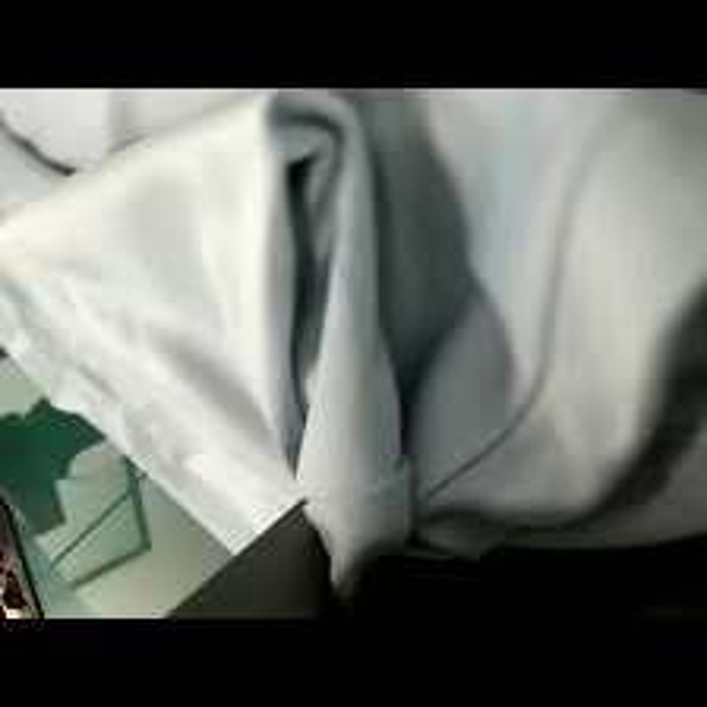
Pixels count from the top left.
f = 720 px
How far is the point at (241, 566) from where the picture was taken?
Roughly 12.1 cm.
